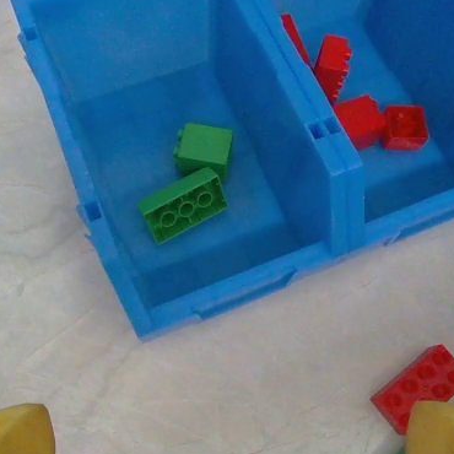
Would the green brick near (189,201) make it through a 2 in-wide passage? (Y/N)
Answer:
Y
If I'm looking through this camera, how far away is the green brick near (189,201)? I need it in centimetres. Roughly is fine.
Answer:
~36 cm
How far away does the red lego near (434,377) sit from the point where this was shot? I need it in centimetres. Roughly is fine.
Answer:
~34 cm
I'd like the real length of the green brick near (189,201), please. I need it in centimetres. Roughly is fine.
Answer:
~6 cm
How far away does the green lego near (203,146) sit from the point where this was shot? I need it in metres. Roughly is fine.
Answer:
~0.38 m
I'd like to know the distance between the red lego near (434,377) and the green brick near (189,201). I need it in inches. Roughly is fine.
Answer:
~9 in
